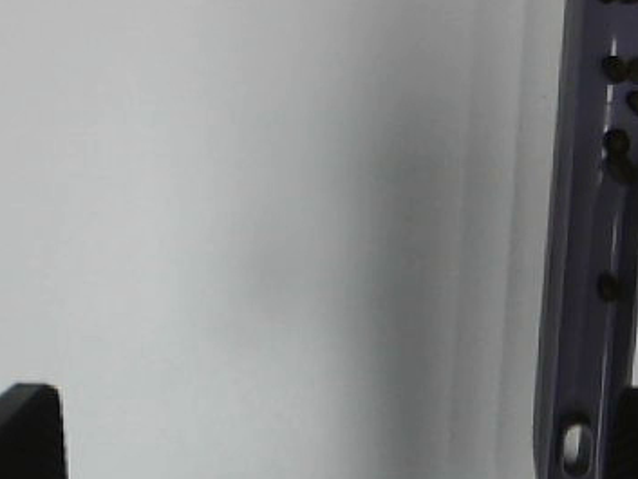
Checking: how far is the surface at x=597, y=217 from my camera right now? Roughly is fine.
About 33 centimeters
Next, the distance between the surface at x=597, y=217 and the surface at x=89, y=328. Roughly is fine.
About 19 centimeters
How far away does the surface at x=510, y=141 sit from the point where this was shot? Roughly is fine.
About 33 centimeters
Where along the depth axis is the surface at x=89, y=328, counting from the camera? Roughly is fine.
About 33 centimeters
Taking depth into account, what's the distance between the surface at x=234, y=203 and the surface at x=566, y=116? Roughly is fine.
About 13 centimeters
